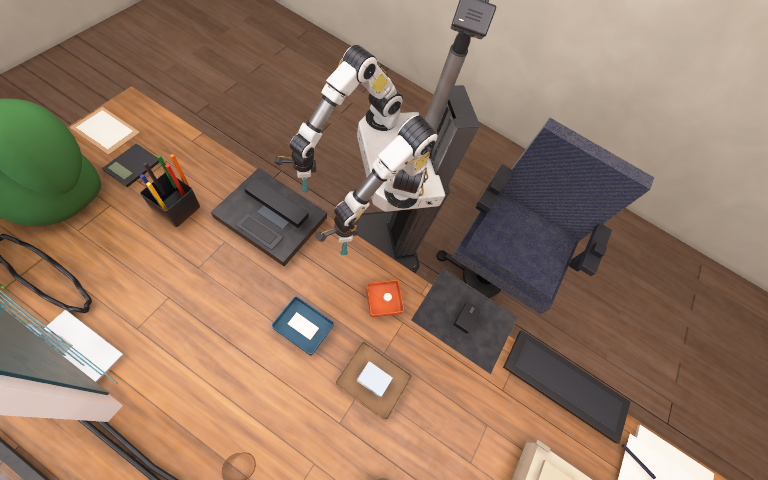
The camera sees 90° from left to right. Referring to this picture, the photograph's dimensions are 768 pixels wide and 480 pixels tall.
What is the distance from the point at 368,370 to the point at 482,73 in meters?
2.340

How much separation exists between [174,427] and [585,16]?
277.9 centimetres

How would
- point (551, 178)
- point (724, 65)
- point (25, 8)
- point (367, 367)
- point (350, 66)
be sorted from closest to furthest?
point (350, 66)
point (367, 367)
point (551, 178)
point (724, 65)
point (25, 8)

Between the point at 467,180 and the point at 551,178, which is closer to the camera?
the point at 551,178

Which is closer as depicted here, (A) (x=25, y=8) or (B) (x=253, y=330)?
(B) (x=253, y=330)

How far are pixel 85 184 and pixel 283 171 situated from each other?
1.295 m

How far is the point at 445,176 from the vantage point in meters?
1.540

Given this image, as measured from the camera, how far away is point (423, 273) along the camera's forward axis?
2446 millimetres

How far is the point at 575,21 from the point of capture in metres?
2.249

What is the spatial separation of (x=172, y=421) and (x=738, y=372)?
10.626ft

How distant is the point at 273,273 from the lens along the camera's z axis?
1.499m

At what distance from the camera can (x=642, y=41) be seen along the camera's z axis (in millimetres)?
2143

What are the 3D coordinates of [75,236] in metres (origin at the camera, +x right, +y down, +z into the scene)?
(-1.146, -0.013, 1.437)

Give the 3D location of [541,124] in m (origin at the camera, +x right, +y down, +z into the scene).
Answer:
(1.160, -0.851, 2.849)

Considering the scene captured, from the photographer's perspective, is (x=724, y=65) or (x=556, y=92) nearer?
(x=724, y=65)

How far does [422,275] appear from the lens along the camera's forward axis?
243.9cm

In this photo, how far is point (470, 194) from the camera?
2787mm

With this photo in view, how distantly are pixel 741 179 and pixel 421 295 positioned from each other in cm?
228.7

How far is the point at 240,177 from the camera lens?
5.460ft

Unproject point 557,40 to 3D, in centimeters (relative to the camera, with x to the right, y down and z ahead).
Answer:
(106.6, -122.5, 237.5)

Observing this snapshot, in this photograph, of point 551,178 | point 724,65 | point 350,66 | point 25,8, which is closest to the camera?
point 350,66

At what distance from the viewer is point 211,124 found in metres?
2.687

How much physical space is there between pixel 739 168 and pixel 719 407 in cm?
146.4
